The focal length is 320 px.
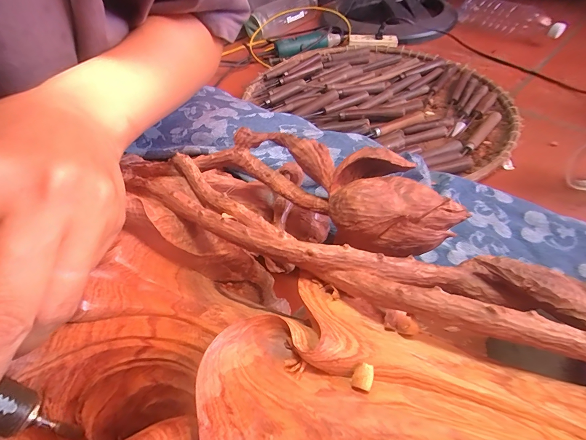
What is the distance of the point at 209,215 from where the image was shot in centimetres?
17.1

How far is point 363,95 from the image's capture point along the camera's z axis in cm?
62.5

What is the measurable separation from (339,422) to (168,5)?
0.280 meters

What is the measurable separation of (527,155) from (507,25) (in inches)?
18.00

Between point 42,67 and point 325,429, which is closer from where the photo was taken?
point 325,429

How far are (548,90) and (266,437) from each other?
81.2 centimetres

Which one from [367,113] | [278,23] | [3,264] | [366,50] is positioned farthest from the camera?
[278,23]

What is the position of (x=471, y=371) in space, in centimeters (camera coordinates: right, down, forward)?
(6.1, 5.2, 11.5)

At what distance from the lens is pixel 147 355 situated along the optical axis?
15.2cm

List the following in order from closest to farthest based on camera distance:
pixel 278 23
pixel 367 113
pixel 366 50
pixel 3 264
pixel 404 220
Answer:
pixel 3 264 → pixel 404 220 → pixel 367 113 → pixel 366 50 → pixel 278 23

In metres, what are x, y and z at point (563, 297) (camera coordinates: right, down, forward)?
(0.097, 0.027, 0.121)

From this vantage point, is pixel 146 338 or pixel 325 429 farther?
pixel 146 338

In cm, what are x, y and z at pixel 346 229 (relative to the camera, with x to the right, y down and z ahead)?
(2.6, 0.4, 16.0)

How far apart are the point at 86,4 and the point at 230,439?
21.8 cm

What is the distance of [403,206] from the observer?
149 millimetres

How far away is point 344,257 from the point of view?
13.7 centimetres

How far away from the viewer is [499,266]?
131mm

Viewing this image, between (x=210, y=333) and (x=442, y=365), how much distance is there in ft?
0.331

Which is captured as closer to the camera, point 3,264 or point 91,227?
point 3,264

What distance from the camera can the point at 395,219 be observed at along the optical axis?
0.149 m

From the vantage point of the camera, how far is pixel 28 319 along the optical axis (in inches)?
3.97

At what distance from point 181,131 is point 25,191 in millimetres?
233

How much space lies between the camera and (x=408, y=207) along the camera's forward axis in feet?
0.488
